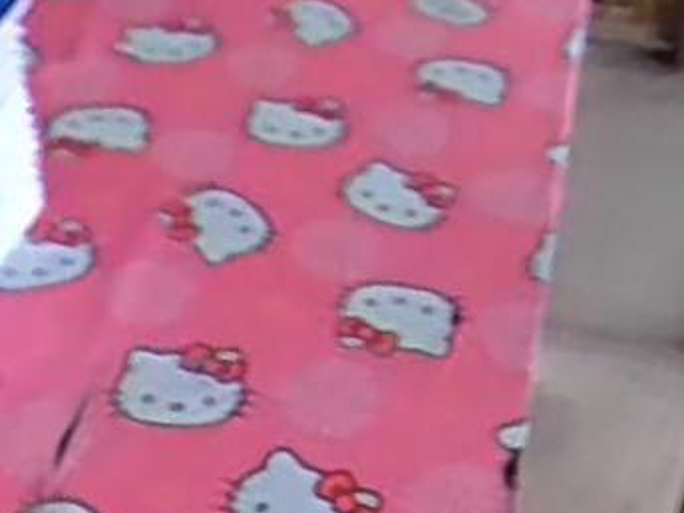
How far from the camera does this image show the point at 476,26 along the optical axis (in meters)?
1.36

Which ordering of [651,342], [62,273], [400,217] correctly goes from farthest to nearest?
[651,342], [400,217], [62,273]

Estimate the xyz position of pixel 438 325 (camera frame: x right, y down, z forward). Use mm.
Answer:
(66, 47, 928)

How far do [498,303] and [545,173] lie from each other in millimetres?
156

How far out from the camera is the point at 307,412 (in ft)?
2.76

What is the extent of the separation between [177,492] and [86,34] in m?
0.51

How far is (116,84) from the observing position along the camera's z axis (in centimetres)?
113.0

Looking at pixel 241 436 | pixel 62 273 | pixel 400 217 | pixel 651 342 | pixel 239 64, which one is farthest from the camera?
pixel 651 342

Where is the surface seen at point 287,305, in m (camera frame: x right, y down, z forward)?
(-0.038, 0.034, 0.937)

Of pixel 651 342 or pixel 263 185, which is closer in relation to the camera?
pixel 263 185

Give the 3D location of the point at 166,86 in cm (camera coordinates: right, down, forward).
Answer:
(-15.2, -14.7, 116.4)

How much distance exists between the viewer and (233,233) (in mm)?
996

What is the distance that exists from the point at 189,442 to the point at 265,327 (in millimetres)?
116

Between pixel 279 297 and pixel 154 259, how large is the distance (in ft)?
0.33

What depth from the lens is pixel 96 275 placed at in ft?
3.07

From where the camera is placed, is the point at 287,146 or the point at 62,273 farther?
the point at 287,146

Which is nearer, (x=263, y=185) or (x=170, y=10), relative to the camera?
(x=263, y=185)

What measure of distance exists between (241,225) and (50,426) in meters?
0.24

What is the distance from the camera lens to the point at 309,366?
87.8 centimetres

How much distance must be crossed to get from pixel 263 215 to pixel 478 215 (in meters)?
0.17

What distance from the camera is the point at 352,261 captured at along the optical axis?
0.97 meters

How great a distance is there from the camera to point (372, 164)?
108.1cm

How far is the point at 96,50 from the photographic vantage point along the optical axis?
114.6cm
